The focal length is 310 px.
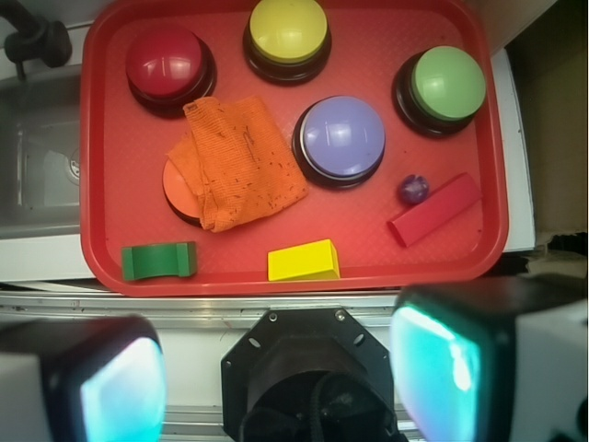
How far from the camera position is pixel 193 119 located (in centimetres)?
24.2

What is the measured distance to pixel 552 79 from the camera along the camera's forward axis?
0.262m

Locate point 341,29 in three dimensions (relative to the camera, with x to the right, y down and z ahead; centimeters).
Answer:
(6.3, -19.8, 29.6)

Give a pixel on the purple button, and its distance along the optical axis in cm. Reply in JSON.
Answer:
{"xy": [342, 137], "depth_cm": 25.5}

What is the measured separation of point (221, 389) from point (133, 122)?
27.4 cm

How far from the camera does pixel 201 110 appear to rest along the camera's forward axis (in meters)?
0.235

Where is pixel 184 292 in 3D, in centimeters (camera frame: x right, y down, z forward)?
(-8.9, 6.3, 28.2)

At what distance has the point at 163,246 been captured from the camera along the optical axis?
277 mm

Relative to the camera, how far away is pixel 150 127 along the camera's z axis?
0.295 meters

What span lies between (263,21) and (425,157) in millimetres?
196

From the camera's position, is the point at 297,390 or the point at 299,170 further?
the point at 299,170

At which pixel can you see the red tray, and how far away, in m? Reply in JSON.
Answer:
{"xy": [101, 184], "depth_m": 0.293}

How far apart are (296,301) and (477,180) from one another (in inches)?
8.36

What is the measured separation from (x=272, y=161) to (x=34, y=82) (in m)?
0.284

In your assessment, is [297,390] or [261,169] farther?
[261,169]

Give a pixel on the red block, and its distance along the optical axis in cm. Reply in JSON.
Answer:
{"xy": [433, 210], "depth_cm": 27.7}

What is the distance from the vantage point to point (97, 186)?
0.290 meters

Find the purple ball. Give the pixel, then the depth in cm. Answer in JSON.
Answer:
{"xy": [413, 190], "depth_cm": 26.7}

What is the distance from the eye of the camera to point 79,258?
297mm

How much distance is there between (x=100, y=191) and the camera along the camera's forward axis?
0.957 feet
